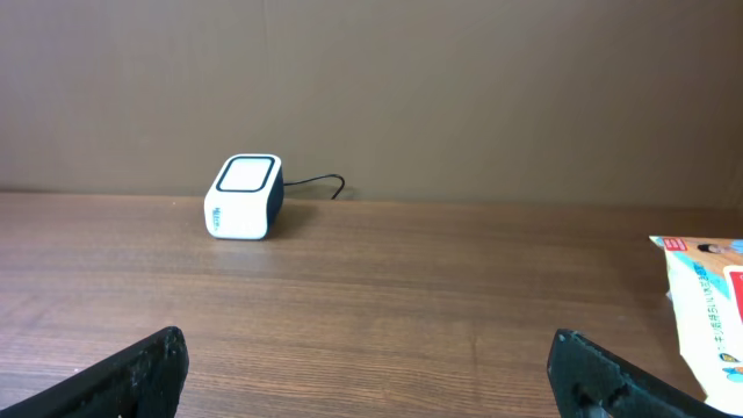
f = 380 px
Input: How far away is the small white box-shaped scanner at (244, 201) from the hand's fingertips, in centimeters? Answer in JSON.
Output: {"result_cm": 44.3}
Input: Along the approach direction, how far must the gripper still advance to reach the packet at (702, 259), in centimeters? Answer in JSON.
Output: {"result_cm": 24.0}
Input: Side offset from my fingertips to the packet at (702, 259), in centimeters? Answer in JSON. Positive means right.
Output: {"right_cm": 32.4}
